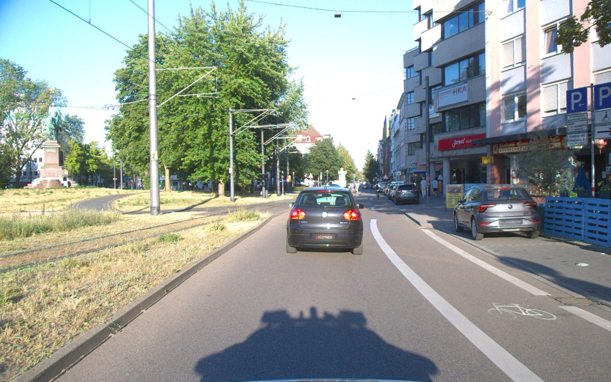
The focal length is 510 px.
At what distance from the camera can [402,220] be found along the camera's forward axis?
71.2ft

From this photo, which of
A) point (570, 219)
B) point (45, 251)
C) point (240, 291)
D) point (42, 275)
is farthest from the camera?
point (570, 219)

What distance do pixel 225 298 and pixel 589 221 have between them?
994 centimetres

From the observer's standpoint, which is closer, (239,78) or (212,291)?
(212,291)

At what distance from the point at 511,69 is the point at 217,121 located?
23.7 meters

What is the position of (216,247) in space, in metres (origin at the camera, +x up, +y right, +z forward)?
(-1.26, -2.10, 11.43)

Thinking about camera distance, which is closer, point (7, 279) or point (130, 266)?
point (7, 279)

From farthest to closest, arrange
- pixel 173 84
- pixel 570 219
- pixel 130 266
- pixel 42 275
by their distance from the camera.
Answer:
pixel 173 84
pixel 570 219
pixel 130 266
pixel 42 275

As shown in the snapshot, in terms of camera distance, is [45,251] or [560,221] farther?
[560,221]

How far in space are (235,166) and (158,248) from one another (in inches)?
1293

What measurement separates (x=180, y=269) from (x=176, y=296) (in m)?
1.46

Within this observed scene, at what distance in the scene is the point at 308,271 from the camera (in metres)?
9.31

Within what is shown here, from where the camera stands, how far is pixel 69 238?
14.8 metres

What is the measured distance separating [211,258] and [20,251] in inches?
202

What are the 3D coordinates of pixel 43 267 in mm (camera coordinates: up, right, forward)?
(-1372, -4815, 9274)

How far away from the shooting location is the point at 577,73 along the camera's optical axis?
2497 centimetres

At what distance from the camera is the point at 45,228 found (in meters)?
16.4

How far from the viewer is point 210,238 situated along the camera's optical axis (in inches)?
536

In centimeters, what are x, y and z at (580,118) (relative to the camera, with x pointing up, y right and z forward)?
(169, 688, 1310)

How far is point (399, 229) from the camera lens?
56.4 ft

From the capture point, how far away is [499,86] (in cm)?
3014

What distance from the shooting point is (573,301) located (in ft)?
23.5

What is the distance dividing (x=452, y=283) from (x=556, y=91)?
72.1ft
